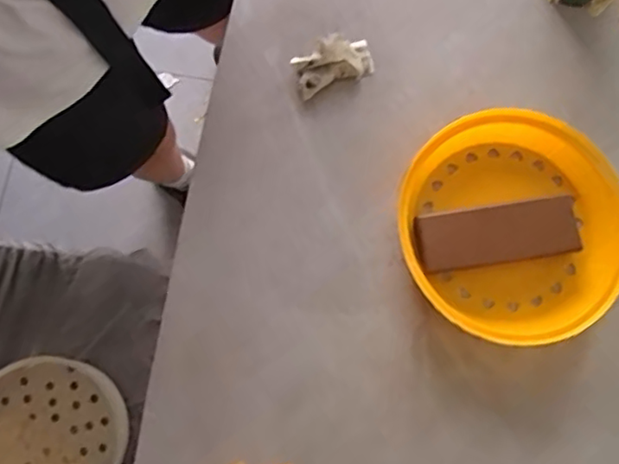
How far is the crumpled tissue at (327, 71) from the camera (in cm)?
66.0
